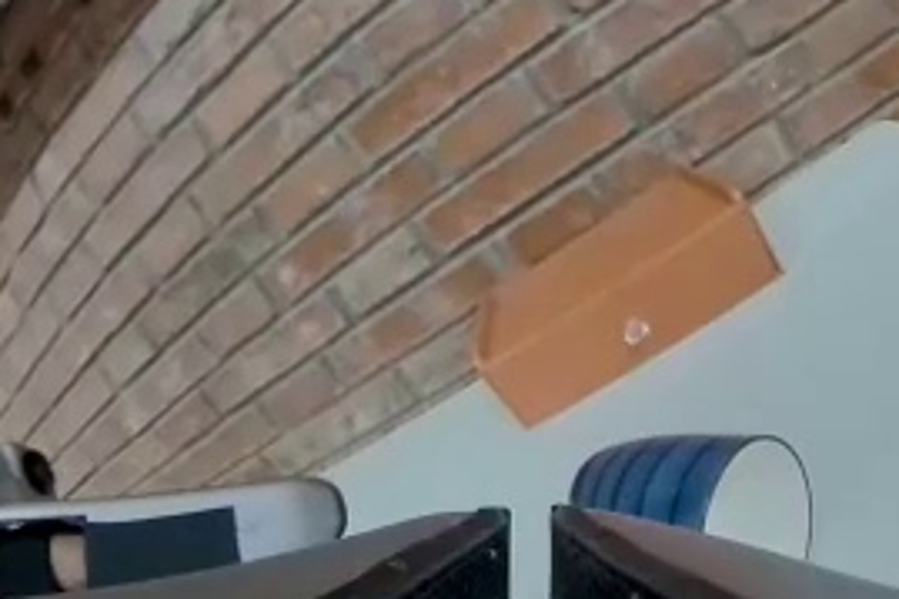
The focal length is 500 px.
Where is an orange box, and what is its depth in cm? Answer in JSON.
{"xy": [683, 249], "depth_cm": 35.4}
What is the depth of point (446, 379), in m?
0.555
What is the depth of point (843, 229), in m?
0.353
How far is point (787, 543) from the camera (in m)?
0.178
